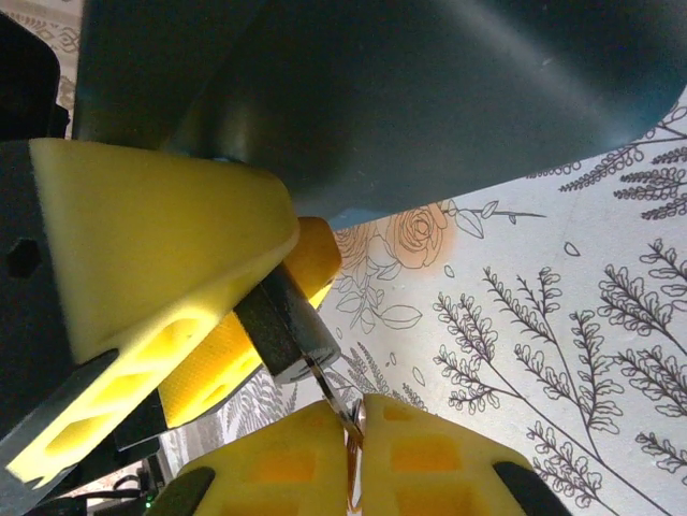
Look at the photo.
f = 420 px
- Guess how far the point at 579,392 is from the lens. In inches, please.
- 3.8 inches
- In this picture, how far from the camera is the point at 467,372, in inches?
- 4.8 inches
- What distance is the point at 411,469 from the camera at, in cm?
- 7.3 centimetres
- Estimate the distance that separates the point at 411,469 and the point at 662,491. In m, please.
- 0.053 metres
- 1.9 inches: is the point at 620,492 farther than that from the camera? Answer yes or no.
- yes
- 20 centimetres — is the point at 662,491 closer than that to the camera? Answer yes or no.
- yes
